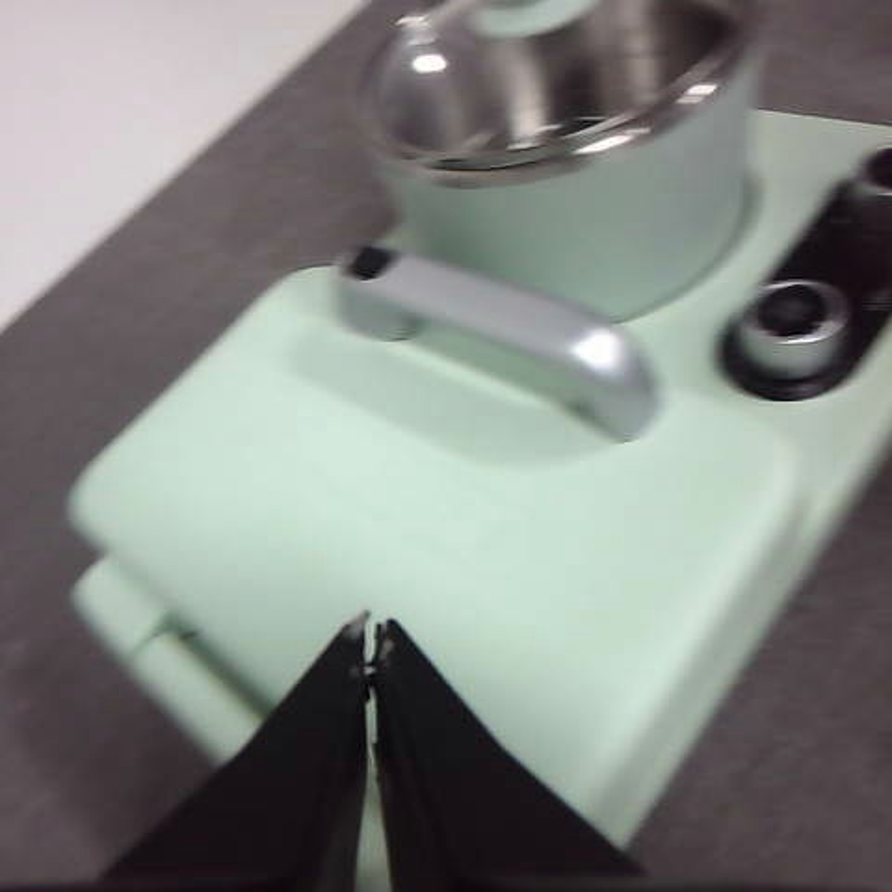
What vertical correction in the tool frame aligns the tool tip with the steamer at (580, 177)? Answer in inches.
Up 2 inches
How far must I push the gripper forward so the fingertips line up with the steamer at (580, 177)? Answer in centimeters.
21 centimeters
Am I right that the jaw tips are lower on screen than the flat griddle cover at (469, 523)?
Yes
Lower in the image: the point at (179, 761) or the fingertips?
The point at (179, 761)
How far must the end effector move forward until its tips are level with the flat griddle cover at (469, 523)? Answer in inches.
6 inches
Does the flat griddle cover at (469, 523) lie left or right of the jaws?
Right
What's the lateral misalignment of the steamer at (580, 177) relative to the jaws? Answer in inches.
Right 3 inches
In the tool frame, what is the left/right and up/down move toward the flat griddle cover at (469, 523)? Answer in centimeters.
Right 3 centimeters, down 6 centimeters
